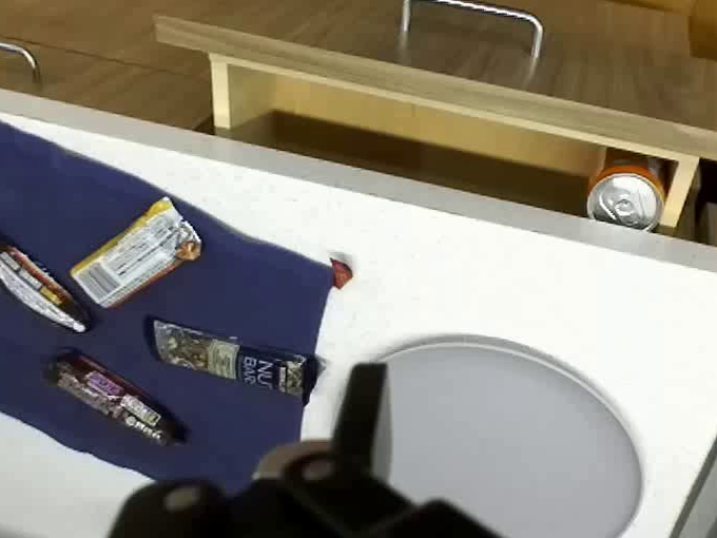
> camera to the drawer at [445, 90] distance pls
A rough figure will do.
54 centimeters
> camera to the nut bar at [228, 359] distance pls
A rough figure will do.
67 centimeters
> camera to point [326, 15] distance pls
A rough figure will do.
61 centimeters
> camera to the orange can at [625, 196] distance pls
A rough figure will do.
54 centimeters
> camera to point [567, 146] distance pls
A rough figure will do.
64 centimeters
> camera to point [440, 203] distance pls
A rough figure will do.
54 centimeters
